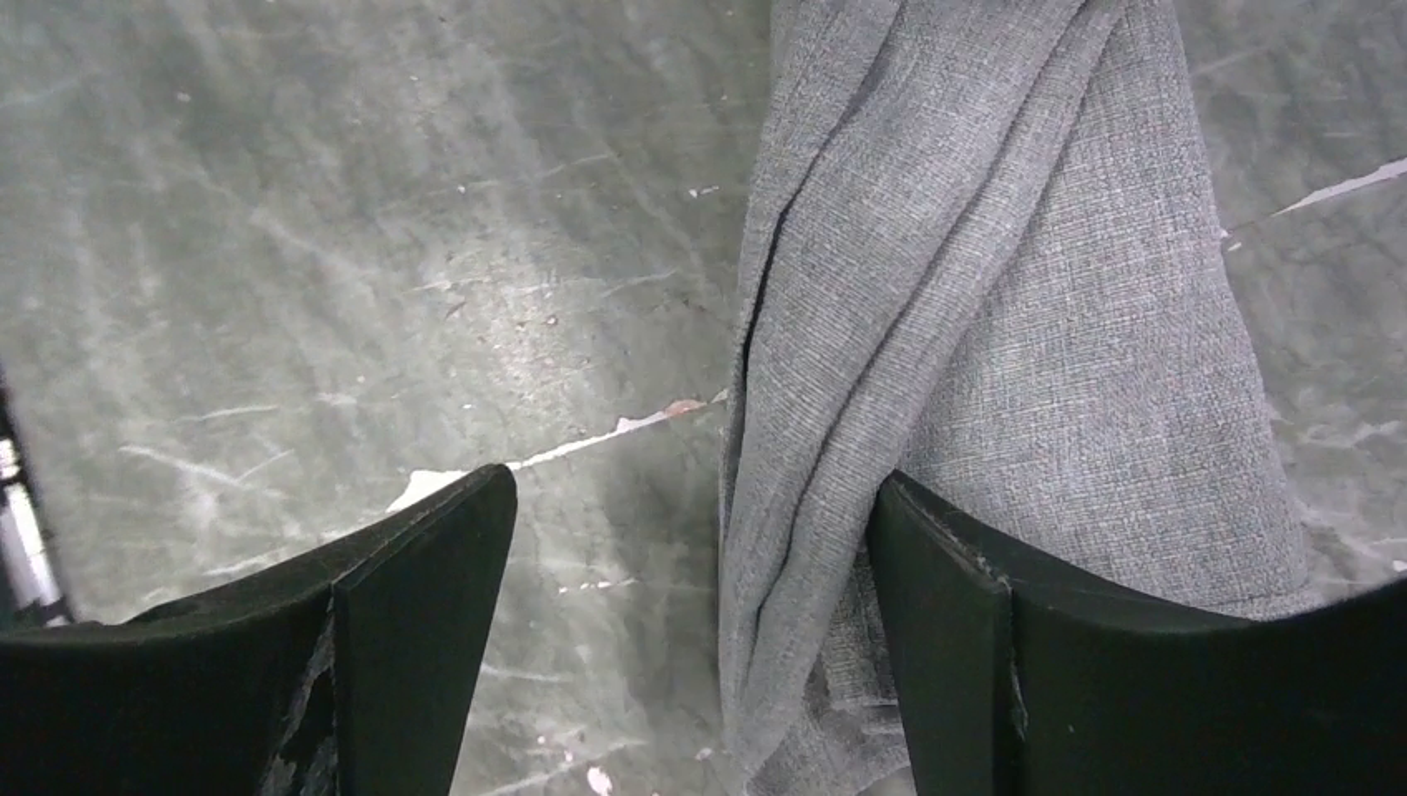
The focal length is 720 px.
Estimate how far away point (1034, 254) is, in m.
0.148
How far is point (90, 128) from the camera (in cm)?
19.8
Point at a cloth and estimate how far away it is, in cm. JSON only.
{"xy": [994, 344], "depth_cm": 15.0}
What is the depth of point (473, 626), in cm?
12.6
